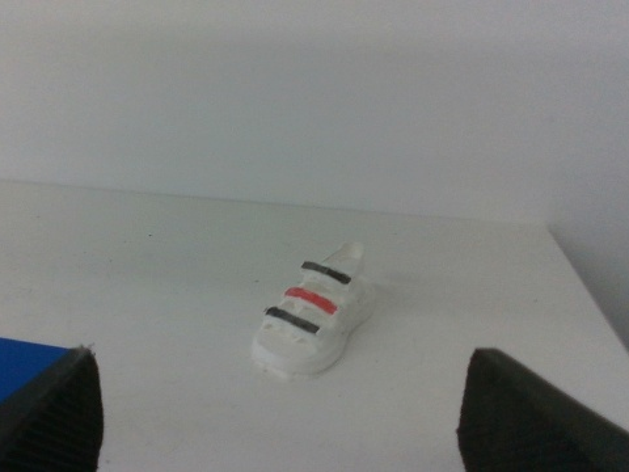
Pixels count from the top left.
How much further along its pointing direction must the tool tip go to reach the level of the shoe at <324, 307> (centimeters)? 26.7 centimeters.
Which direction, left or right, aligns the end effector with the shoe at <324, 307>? Right.
